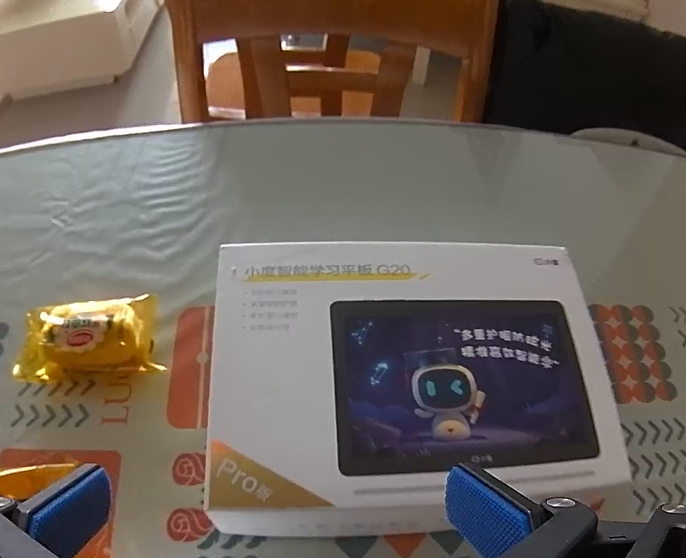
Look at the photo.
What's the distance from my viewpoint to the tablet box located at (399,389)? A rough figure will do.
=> 29cm.
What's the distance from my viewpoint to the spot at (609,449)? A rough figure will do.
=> 28cm.
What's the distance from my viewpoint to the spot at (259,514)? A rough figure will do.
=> 25cm.
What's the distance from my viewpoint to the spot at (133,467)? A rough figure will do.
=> 32cm.
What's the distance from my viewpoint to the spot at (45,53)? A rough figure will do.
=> 165cm.
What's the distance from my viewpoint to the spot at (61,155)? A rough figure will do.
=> 50cm.
